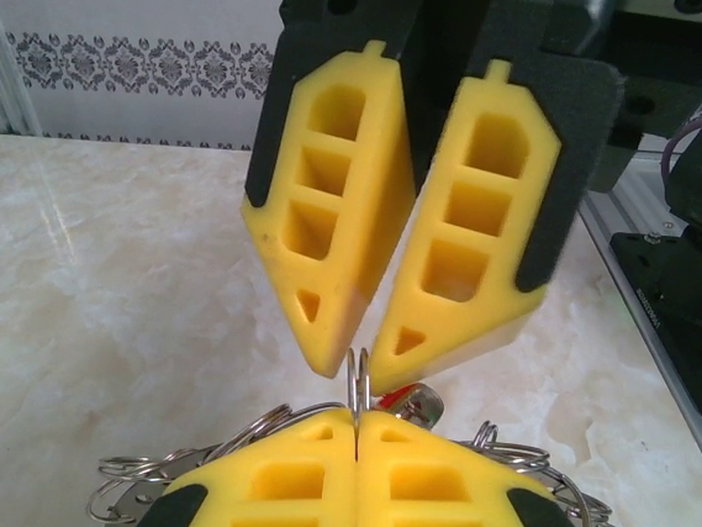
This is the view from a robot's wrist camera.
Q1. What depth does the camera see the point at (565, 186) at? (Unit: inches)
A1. Depth: 3.2 inches.

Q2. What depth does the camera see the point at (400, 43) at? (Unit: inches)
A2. Depth: 3.7 inches.

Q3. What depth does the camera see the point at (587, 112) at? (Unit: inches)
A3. Depth: 3.2 inches.

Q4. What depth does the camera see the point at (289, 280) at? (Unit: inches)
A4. Depth: 3.8 inches.

